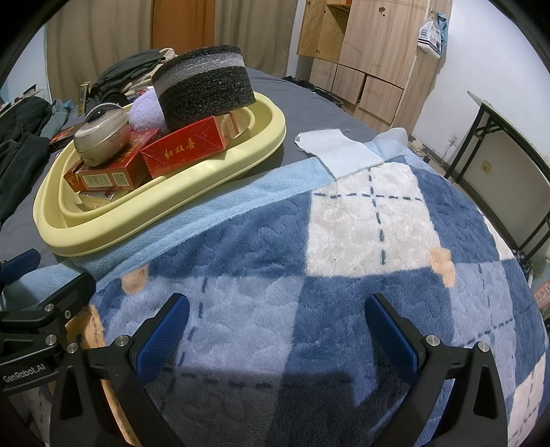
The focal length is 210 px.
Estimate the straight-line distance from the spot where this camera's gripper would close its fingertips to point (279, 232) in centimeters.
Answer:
3.8

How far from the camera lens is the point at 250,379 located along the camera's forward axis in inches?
3.31

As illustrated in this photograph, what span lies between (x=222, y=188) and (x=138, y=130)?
3.92 inches

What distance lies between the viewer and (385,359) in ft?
0.293

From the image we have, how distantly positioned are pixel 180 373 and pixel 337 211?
14.2cm

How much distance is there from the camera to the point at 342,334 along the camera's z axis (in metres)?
0.100

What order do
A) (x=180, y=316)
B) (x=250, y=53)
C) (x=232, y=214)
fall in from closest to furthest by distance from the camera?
(x=180, y=316) < (x=232, y=214) < (x=250, y=53)

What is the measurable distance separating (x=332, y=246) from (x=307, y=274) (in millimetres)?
26

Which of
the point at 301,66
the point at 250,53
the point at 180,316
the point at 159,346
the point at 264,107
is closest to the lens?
the point at 159,346

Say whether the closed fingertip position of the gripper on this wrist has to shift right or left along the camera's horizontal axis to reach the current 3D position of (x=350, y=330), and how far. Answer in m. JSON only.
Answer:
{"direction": "right", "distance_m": 0.037}

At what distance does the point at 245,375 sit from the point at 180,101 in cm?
15.7

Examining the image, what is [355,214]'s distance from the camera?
0.490ft

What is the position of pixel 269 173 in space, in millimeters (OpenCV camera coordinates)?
(-7, -49, 166)

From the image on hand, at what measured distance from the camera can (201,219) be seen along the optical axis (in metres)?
0.128

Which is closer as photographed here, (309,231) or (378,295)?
(378,295)

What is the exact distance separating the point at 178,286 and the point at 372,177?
177 millimetres

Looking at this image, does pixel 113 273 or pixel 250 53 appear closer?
pixel 113 273

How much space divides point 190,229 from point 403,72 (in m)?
1.694

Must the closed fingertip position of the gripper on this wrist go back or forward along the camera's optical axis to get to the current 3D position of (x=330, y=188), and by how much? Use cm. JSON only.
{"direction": "forward", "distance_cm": 3.5}

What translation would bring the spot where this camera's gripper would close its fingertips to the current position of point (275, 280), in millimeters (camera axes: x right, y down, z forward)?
(-3, -11, -12)

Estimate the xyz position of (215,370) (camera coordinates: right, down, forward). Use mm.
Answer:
(-31, 66, 85)

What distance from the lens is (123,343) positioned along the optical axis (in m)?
0.059

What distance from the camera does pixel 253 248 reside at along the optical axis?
5.00 inches

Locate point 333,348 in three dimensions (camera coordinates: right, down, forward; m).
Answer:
(0.028, 0.058, 0.095)

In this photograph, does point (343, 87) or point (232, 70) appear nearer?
point (232, 70)

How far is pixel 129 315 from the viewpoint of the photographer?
0.316 ft

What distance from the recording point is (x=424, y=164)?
0.200 meters
